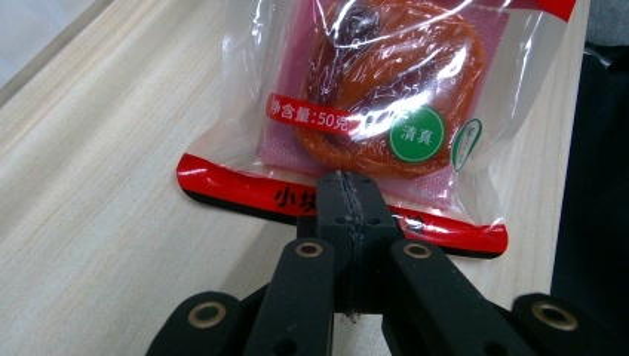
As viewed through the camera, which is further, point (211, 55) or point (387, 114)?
point (211, 55)

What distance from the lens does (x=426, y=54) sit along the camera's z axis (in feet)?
0.297

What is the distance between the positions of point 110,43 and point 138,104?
0.030 metres

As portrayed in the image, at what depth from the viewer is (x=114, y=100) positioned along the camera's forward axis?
0.118 m

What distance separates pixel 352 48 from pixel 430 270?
62 mm

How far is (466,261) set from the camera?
111mm

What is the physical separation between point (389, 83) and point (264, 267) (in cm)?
6.9

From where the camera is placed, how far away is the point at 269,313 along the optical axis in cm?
5.1

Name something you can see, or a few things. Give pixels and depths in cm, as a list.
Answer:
- red snack packet (371, 111): 9.1 cm

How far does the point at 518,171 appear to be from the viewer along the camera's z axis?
13.4 centimetres

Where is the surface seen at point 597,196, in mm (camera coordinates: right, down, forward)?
(169, 11, 191)

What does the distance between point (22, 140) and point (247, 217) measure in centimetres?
8.0

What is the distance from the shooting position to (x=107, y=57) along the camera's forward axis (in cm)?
12.3

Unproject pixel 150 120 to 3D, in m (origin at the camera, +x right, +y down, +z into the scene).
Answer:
(-0.060, -0.021, 0.117)

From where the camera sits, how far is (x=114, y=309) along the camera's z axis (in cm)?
9.6

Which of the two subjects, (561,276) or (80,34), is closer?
(80,34)

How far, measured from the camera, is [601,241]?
0.575 ft

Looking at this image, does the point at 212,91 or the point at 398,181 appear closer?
the point at 398,181
